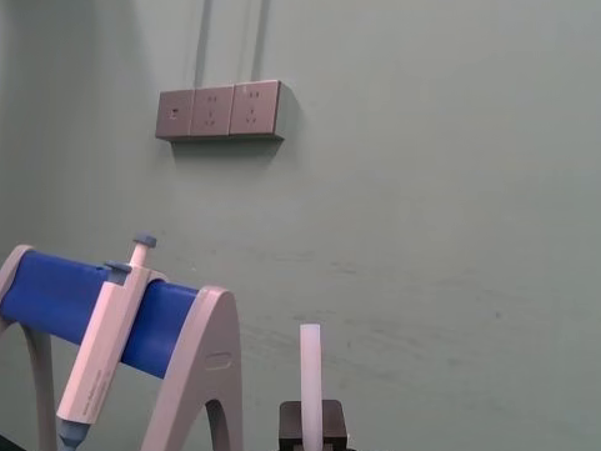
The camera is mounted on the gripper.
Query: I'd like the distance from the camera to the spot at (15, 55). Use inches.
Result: 48.8 in
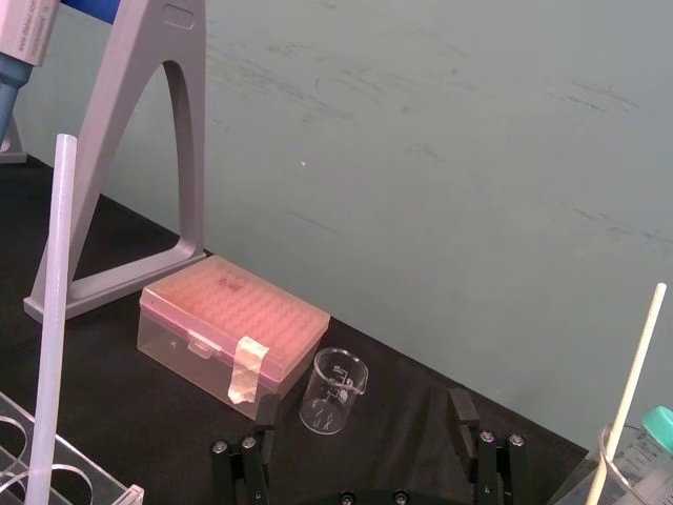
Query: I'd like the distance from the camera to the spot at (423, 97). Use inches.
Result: 23.2 in
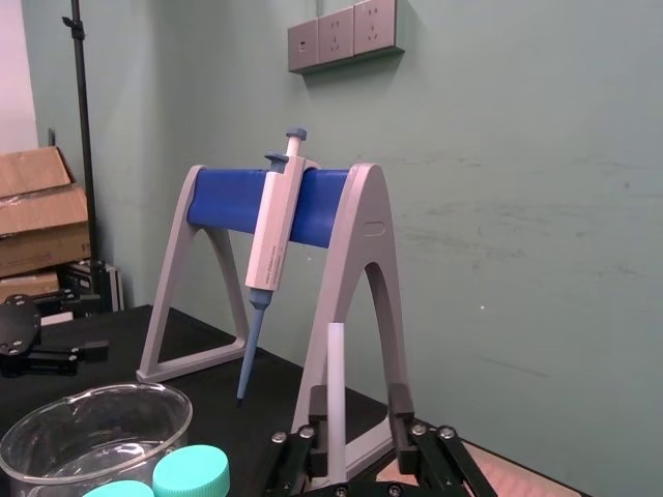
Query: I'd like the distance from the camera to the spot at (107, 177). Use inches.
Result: 63.8 in
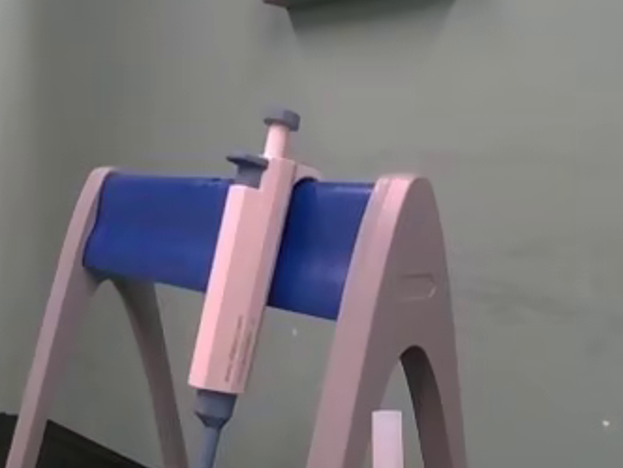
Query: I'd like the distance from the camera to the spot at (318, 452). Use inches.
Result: 12.8 in
